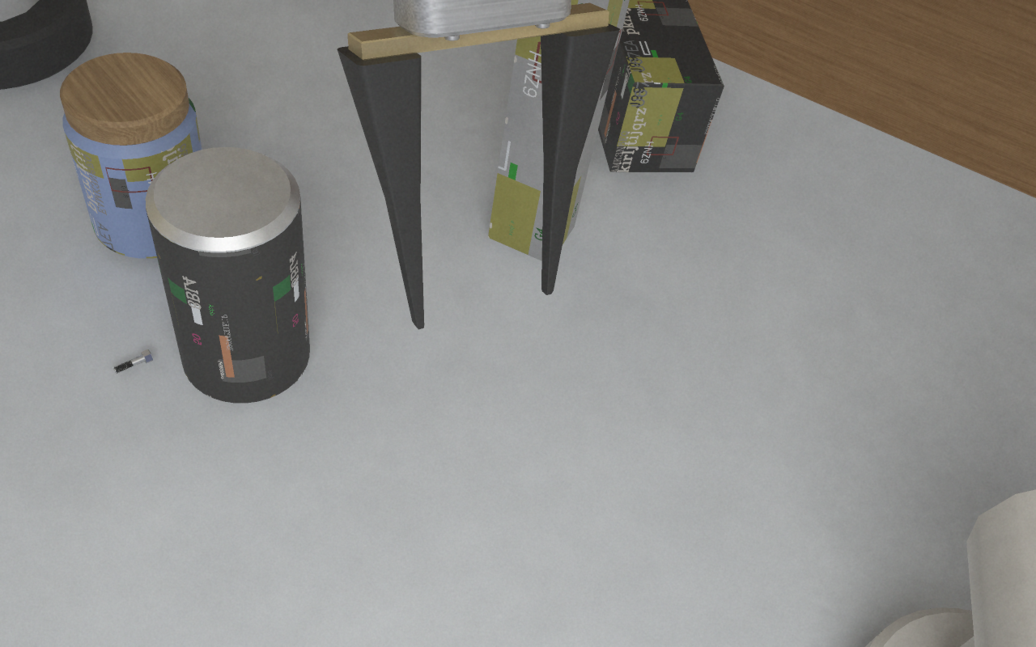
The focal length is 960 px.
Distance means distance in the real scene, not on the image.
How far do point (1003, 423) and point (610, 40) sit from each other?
1.189 feet

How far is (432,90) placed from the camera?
0.683m

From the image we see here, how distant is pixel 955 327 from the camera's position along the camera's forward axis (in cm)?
59.9

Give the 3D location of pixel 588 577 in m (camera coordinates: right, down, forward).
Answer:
(0.034, 0.122, 0.462)

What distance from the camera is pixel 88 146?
1.599 ft

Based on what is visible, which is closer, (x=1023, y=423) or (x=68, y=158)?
(x=1023, y=423)

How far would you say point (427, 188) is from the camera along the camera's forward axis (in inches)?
24.34

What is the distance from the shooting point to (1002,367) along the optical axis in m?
0.583

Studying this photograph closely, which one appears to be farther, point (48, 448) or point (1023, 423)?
point (1023, 423)

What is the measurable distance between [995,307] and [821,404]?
0.523ft

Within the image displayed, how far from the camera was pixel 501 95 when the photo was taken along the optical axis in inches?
27.16

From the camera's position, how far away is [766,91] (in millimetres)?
734

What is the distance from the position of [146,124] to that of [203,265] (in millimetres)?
112

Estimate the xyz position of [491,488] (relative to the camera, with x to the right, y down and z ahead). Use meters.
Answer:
(-0.013, 0.083, 0.486)

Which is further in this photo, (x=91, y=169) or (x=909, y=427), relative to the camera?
(x=909, y=427)

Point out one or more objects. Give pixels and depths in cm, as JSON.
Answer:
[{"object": "can", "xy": [233, 271], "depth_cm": 41.7}, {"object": "box", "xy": [659, 90], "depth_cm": 60.2}]

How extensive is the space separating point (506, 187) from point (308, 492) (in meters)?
0.208

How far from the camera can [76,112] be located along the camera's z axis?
0.476 meters
